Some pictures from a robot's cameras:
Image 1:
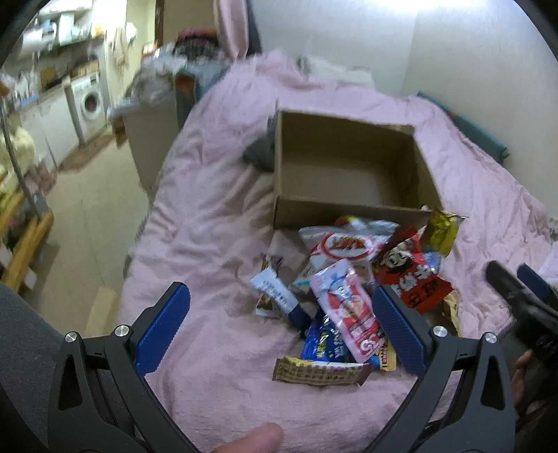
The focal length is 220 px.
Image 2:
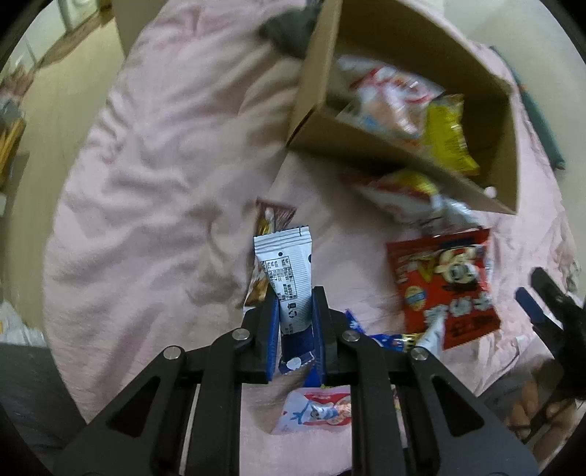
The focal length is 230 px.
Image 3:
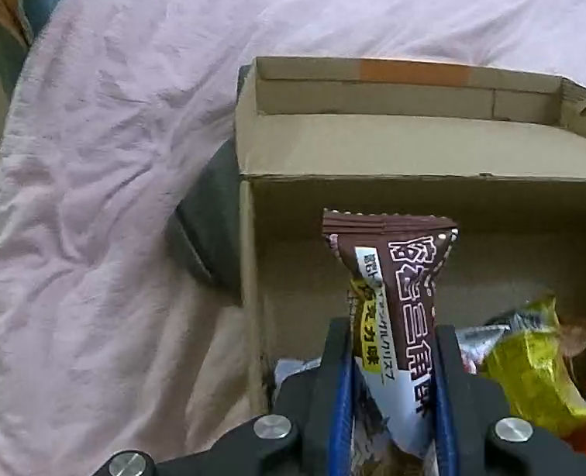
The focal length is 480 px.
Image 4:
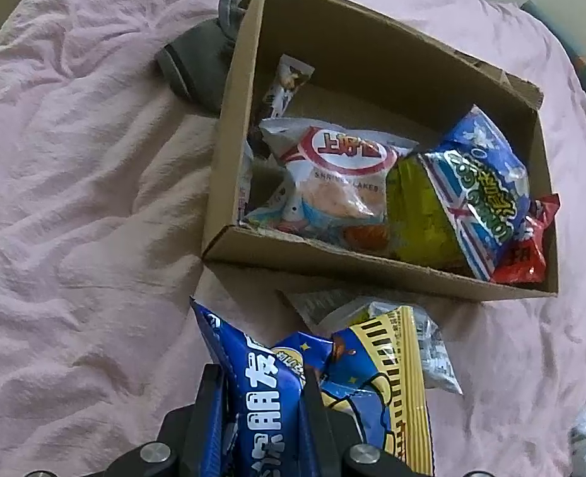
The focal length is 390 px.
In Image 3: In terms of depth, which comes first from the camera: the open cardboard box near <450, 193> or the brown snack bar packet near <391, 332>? the brown snack bar packet
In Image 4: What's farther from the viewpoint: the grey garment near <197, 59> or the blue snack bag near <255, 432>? the grey garment
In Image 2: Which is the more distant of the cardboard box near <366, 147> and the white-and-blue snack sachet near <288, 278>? the cardboard box
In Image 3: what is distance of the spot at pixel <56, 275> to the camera about 349mm
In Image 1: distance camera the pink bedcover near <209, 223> about 311mm
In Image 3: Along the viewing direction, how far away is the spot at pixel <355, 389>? about 101mm
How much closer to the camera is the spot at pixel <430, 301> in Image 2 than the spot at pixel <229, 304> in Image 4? 84mm
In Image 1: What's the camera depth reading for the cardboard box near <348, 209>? about 270mm
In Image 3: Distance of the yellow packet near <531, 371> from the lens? about 246mm
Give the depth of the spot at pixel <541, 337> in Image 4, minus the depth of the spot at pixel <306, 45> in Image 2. 147mm
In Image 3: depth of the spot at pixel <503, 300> about 316mm
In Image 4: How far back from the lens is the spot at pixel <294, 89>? about 301mm
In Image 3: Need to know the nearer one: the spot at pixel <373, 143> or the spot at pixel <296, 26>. the spot at pixel <373, 143>
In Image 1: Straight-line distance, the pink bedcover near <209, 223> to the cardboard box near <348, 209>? about 200mm
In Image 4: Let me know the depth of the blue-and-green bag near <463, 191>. about 256mm
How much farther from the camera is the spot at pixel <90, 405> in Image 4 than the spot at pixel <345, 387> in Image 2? 55mm
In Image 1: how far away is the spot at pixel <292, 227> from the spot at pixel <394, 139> about 279mm
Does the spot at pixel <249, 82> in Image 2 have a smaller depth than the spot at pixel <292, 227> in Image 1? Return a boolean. true
